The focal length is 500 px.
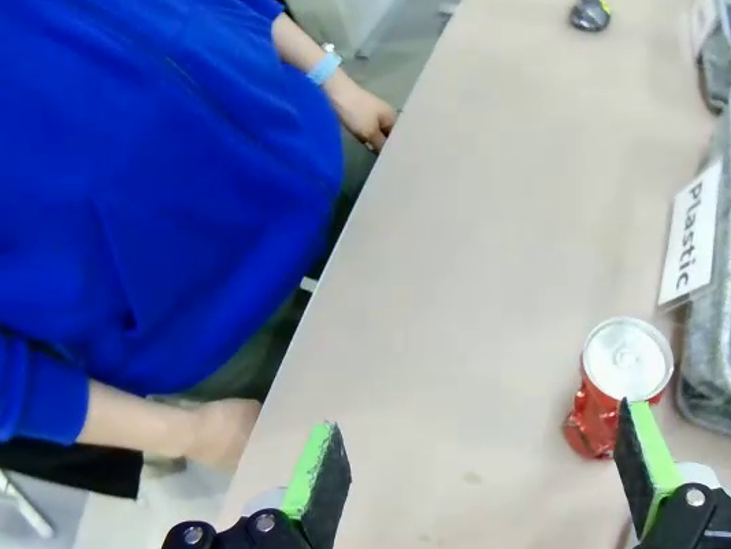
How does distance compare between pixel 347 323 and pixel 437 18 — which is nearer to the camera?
pixel 347 323

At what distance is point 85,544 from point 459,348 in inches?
63.86

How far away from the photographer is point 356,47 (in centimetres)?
186.8

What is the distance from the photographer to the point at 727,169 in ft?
0.966

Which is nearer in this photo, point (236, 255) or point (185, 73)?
point (185, 73)

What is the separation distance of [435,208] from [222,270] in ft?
0.664

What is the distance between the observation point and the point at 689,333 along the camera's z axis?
0.294 meters

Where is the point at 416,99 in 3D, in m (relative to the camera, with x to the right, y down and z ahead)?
(0.055, -0.195, 0.526)

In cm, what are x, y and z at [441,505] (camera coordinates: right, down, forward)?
(5.5, 17.3, 34.0)

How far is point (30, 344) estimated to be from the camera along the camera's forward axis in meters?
0.332

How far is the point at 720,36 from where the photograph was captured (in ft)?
1.194

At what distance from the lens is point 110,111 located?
29.4cm

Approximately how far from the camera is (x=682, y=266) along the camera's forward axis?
12.92 inches

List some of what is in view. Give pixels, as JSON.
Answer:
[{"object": "red can", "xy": [616, 390]}]

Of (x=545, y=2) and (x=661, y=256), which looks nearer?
(x=661, y=256)

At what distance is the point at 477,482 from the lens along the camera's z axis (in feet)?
1.118

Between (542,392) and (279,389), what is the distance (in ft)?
0.722

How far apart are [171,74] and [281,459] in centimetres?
31.3
